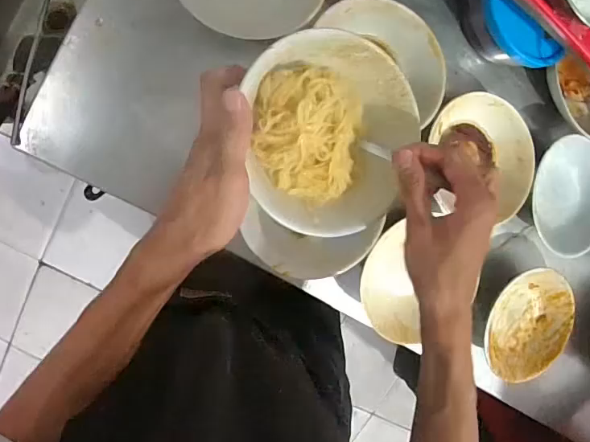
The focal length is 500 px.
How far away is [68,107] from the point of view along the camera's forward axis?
0.485 metres

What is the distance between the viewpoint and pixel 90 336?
0.310m

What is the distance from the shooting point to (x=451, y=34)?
0.576 m

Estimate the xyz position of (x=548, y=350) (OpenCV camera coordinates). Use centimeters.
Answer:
(37.1, 16.6, 62.8)

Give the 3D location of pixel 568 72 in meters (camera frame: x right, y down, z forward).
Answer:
(0.371, -0.206, 0.569)

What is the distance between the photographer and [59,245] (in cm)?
130.0

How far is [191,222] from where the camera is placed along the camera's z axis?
316 mm

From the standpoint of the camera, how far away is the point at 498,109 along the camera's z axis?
1.819ft

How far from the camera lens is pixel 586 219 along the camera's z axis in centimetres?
62.8

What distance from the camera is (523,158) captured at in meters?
0.567

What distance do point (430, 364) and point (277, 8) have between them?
0.383 metres

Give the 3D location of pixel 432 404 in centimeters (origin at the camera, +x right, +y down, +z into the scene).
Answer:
(11.0, 13.6, 35.5)

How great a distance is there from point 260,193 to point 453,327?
0.169 metres

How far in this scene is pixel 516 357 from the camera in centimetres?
63.0
